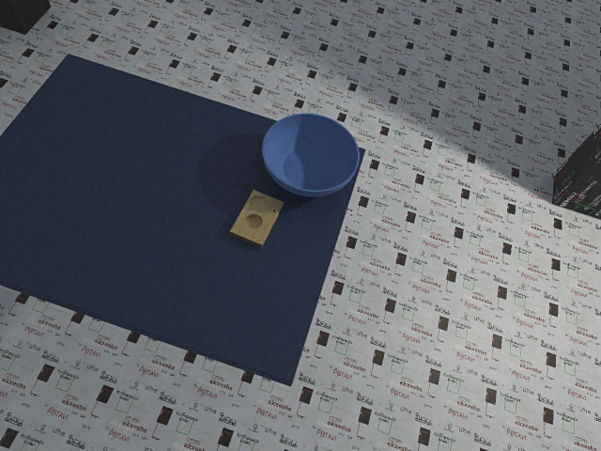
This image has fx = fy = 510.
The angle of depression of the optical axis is 59 deg.
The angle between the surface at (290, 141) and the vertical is 50 deg.
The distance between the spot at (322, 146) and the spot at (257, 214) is 24.1 centimetres.
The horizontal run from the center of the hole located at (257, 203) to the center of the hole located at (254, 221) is 4.5 centimetres.
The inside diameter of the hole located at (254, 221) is 3.6 centimetres.
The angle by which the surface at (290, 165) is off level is 0 deg.
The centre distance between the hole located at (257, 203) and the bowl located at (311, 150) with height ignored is 15.2 centimetres.
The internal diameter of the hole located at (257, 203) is 3.6 centimetres.
